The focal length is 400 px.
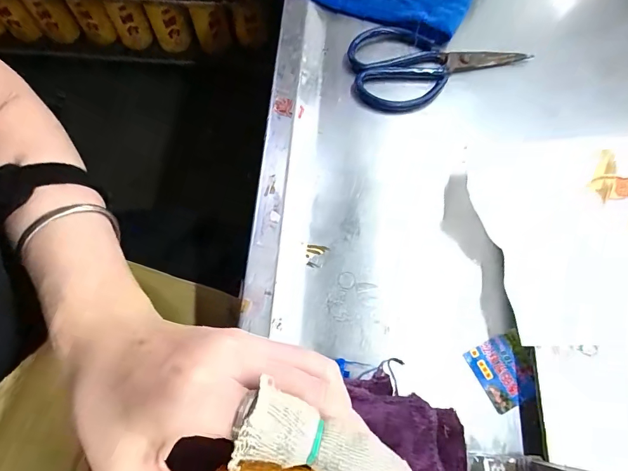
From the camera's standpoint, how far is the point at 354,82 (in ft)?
1.226

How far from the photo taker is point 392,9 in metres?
0.402

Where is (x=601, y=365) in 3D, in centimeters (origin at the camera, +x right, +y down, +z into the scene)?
(20.6, 9.3, 28.8)

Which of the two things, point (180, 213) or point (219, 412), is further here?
point (180, 213)

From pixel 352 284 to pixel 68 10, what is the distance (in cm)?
118.7

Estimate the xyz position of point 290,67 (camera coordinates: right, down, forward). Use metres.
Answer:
(-0.022, -0.156, 0.375)

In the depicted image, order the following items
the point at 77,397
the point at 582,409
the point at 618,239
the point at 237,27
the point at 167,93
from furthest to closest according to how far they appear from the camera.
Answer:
the point at 167,93, the point at 237,27, the point at 618,239, the point at 582,409, the point at 77,397

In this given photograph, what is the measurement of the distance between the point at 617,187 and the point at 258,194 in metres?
0.293

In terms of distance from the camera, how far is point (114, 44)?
114.9cm

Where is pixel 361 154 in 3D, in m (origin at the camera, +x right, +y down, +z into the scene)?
(0.042, -0.072, 0.359)

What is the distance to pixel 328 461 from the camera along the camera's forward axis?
15.1cm

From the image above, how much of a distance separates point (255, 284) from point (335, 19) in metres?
0.285

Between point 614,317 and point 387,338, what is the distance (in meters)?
0.168

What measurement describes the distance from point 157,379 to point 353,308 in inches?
6.35

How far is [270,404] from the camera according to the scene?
0.159m

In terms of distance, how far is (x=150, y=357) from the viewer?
18.0cm

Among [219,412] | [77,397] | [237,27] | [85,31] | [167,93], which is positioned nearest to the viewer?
[219,412]

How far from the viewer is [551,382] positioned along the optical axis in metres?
0.275

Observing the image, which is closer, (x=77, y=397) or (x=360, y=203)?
(x=77, y=397)

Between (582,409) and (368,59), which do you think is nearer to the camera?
(582,409)

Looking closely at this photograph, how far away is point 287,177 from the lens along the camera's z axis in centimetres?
33.7

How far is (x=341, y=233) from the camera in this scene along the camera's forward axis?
0.322 metres

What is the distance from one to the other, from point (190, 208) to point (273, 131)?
1.147 meters
